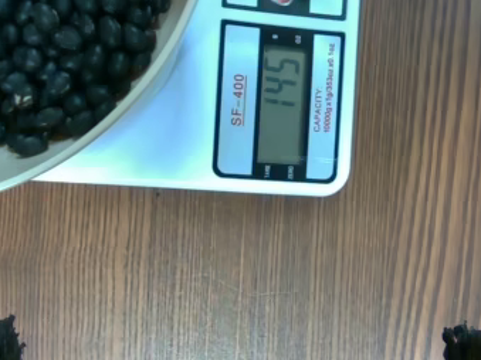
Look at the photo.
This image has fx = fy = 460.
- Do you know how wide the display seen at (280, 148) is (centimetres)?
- 1.9 cm
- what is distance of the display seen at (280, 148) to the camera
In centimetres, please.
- 20.2 cm
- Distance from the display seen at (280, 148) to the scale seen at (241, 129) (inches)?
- 0.7 in
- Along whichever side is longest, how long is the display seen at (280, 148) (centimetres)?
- 5.1 cm
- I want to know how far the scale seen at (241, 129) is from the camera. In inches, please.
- 7.9 in
